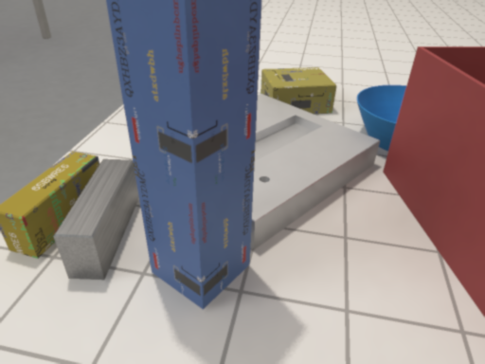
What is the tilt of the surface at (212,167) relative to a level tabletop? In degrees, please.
90 degrees
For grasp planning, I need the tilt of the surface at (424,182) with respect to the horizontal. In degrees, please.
90 degrees
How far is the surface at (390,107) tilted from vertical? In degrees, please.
28 degrees
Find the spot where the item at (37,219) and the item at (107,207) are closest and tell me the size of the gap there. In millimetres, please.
6 millimeters
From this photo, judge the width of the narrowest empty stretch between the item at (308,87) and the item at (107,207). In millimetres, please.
163 millimeters
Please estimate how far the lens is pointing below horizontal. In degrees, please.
35 degrees
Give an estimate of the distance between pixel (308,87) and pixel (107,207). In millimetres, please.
226 millimeters
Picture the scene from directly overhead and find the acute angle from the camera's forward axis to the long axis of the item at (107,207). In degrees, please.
1 degree
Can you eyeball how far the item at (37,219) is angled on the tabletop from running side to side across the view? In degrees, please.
73 degrees
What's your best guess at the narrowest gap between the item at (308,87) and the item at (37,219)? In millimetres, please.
174 millimeters
